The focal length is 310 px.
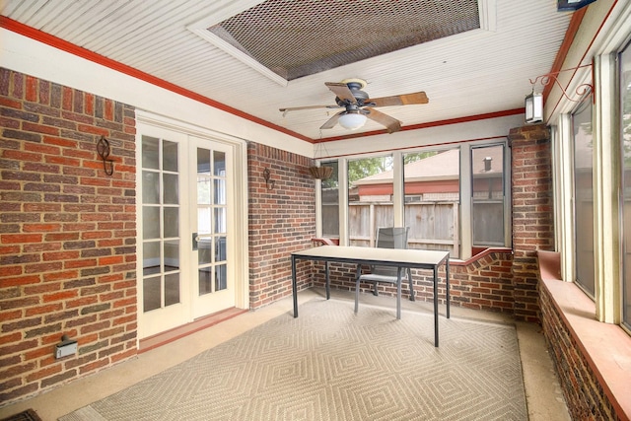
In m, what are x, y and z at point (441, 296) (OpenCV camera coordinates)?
(1.69, 1.15, 4.14)

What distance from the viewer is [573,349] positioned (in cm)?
175

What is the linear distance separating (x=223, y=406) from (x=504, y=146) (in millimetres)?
4106

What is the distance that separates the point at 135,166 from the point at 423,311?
351 cm

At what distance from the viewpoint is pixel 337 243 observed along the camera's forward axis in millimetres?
5145

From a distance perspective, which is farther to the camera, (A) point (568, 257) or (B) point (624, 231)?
(A) point (568, 257)

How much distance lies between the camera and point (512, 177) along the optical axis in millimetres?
3562

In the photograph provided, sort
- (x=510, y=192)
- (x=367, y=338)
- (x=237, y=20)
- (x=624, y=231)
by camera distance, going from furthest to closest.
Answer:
(x=510, y=192) > (x=367, y=338) > (x=237, y=20) > (x=624, y=231)

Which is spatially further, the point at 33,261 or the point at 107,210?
the point at 107,210

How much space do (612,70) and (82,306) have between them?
148 inches

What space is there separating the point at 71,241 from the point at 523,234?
4.28 meters

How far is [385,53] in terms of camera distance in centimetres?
240

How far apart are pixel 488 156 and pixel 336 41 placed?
9.16ft

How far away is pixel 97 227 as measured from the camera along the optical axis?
2.45 metres

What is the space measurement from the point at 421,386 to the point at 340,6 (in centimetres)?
261

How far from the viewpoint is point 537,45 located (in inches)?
90.3

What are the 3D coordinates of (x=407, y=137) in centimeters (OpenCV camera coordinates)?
(134, -106, 447)

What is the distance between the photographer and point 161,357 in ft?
8.87

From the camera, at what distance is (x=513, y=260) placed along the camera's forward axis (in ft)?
11.6

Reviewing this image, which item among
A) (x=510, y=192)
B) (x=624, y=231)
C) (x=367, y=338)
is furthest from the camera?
(x=510, y=192)

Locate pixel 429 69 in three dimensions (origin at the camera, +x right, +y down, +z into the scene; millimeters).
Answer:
(993, -1229, 2688)

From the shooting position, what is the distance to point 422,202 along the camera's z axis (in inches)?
181
